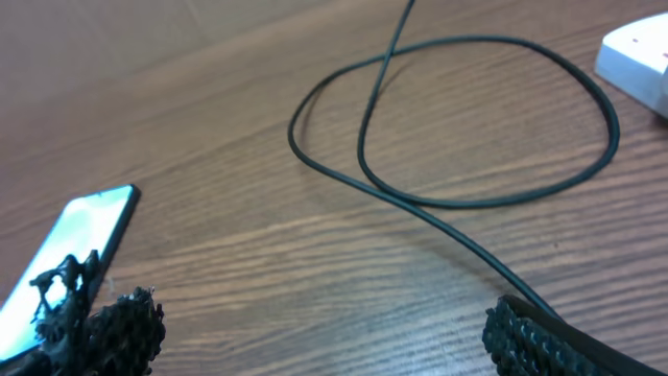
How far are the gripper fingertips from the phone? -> The gap is 27.4 centimetres.
